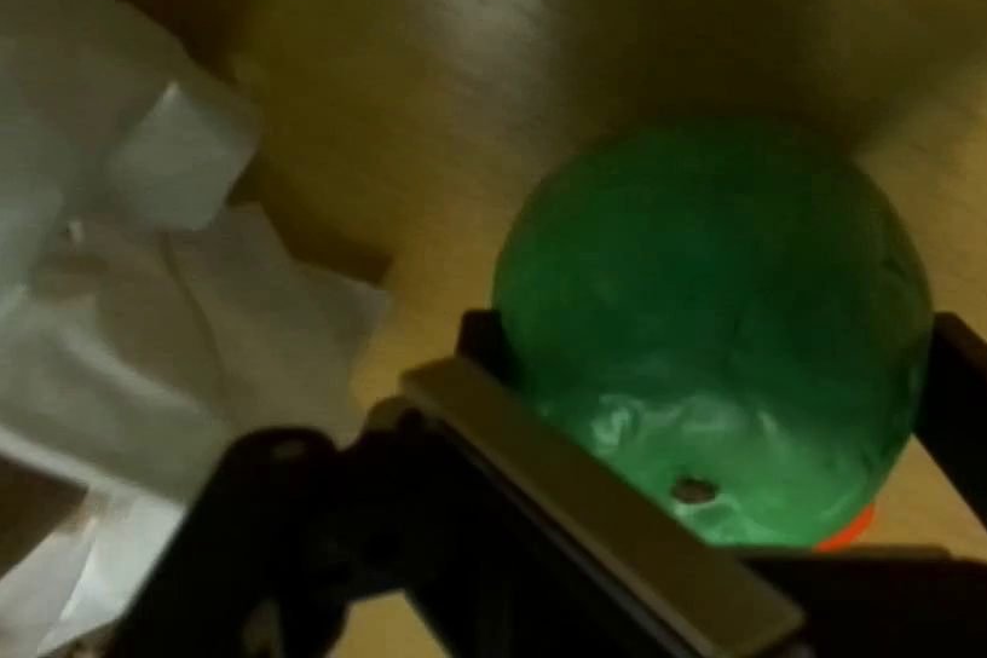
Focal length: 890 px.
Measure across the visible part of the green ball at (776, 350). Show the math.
Actual span ≈ 7.0 cm
Edge pixels: (546, 177), (905, 447)
Span in the image = √((905 - 546)² + (447 - 177)²) = 449 px
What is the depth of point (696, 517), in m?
0.136
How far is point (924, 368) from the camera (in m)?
0.145
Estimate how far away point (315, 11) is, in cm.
19.3
